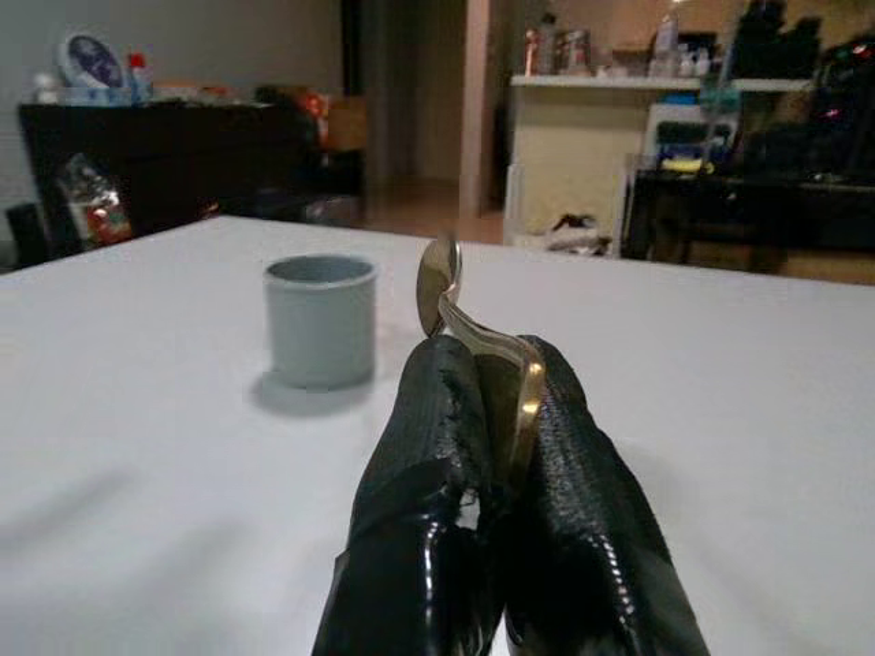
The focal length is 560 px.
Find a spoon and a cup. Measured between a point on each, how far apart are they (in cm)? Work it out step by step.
Spoon: pixel (509, 361), depth ≈ 7.6 cm
Cup: pixel (320, 294), depth ≈ 35.1 cm
Difference across the image ≈ 8.8 cm
Depth difference = 35.1 − 7.6 = 27.5 cm
Total distance = √(difference across the image² + depth difference²) = √(8.8² + 27.5²) = 28.9 cm
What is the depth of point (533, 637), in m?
0.062
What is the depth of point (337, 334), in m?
0.368
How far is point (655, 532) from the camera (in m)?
0.060
